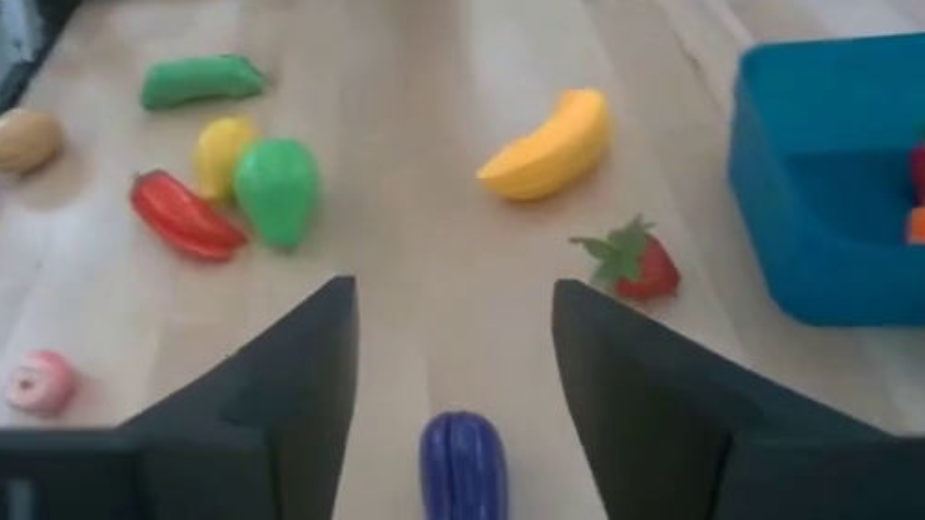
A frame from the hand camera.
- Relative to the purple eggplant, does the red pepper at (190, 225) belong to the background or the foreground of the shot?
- the background
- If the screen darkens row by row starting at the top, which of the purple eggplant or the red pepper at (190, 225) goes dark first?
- the red pepper
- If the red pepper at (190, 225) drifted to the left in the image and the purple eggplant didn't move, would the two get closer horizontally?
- no
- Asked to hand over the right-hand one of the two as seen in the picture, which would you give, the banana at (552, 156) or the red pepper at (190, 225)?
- the banana
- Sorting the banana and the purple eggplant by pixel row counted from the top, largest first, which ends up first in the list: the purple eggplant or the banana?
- the purple eggplant
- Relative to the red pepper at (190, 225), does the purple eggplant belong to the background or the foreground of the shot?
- the foreground
